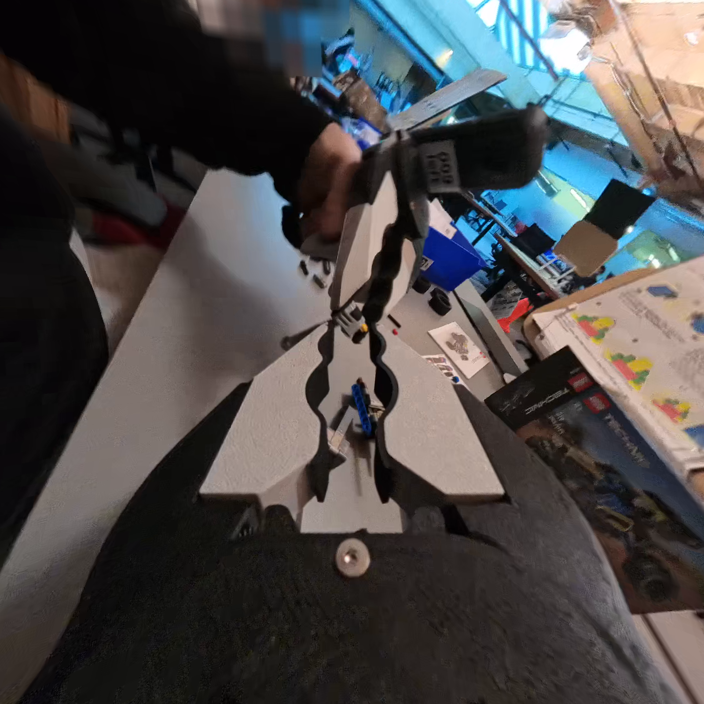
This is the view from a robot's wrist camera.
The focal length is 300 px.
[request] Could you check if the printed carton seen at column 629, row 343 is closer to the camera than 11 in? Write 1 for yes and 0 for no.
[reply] 0
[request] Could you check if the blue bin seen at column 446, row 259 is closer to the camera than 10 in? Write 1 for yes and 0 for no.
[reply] 0
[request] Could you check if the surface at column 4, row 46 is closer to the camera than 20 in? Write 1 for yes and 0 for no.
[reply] 1
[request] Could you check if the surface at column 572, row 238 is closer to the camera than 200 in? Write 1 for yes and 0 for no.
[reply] 1
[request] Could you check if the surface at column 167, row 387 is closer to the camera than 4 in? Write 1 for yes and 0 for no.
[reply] 0
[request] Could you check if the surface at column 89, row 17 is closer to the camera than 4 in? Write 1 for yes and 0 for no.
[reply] 0
